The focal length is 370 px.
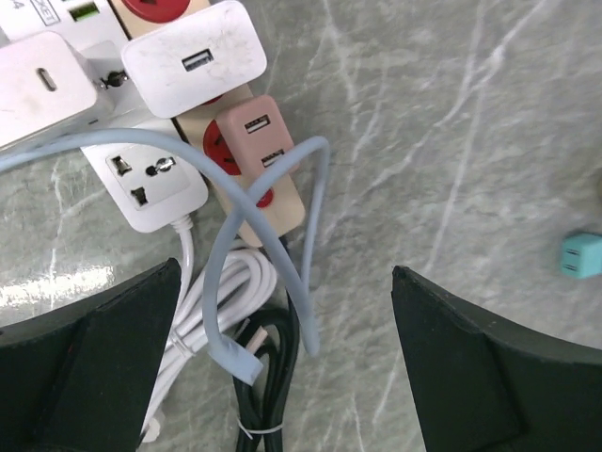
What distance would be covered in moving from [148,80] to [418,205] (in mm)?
237

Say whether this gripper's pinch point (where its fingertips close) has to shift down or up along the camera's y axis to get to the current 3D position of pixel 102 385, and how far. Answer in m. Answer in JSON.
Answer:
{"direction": "down", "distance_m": 0.022}

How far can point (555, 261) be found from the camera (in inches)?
15.73

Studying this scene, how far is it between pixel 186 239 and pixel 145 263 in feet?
0.12

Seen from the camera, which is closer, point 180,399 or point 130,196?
point 130,196

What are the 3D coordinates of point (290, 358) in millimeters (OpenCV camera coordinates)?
(-7, 101, 287)

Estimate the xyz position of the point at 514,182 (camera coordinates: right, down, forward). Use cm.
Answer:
(20.6, -4.4, 34.9)

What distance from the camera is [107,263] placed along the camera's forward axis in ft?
0.78

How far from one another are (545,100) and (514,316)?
0.22 metres

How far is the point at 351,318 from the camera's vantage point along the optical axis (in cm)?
31.9

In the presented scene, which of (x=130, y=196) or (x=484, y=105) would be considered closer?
(x=130, y=196)

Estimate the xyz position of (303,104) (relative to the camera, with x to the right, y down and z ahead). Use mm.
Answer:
(3, -87, 258)

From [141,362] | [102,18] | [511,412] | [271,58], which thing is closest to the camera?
[511,412]

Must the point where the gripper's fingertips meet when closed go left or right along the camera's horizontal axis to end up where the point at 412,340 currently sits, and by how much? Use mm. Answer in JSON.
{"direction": "right", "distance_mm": 43}

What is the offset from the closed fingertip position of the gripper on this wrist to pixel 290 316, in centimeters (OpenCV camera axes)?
(-0.1, 5.1, 13.6)

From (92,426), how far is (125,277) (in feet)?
0.56

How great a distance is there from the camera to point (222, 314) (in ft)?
0.79

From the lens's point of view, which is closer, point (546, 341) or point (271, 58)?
point (546, 341)

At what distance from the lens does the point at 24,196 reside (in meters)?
0.21

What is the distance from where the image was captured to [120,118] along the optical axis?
19.4 cm

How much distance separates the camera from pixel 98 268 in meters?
0.24

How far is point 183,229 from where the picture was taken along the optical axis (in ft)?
0.77

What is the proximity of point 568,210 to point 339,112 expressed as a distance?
290 millimetres

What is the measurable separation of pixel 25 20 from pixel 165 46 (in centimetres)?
8.3

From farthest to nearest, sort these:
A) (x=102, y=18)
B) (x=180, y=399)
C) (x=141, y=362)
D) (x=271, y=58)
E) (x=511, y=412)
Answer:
(x=180, y=399) → (x=271, y=58) → (x=102, y=18) → (x=141, y=362) → (x=511, y=412)

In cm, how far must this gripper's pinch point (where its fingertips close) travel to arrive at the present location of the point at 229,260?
10.2

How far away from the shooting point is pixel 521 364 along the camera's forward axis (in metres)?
0.06
